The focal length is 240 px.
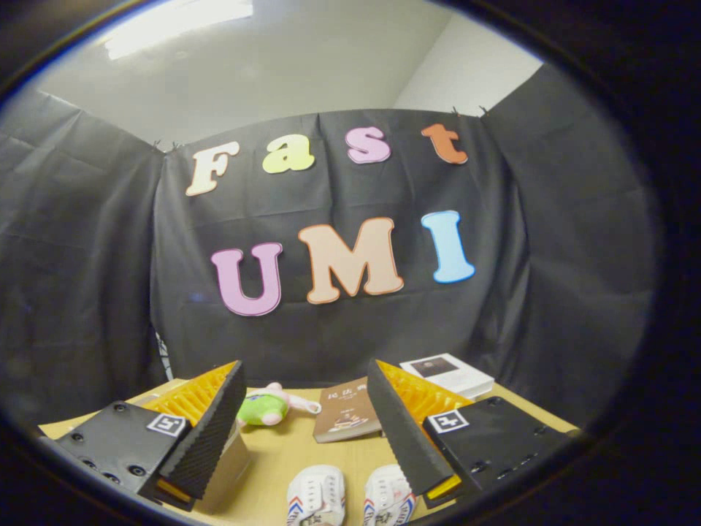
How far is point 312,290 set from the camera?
0.90 metres

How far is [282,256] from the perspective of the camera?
0.91 m

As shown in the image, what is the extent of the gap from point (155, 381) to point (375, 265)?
1.15m

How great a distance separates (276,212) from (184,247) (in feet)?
1.56

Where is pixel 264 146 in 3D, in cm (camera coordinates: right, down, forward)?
(-38.7, -65.6, 97.9)

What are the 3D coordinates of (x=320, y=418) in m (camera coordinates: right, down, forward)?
(-0.055, 0.433, 0.462)

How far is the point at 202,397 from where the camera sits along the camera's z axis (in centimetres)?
7.9

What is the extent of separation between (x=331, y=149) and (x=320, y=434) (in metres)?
1.17

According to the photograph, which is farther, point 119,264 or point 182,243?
point 182,243

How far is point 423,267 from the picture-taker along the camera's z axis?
904 mm

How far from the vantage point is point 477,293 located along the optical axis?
0.85 meters

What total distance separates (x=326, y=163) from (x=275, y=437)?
1126 millimetres

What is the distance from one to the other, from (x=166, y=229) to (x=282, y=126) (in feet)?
2.73

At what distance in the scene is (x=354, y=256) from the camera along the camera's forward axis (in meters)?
0.91

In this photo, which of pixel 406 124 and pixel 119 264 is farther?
pixel 406 124

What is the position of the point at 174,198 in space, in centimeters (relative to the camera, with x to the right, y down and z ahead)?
(-86.4, -39.2, 92.4)

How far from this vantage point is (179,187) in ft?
3.09

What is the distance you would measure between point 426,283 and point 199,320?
960 millimetres

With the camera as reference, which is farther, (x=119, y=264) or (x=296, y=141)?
(x=296, y=141)

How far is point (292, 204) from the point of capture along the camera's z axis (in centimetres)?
93.7

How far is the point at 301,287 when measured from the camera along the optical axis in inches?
35.34
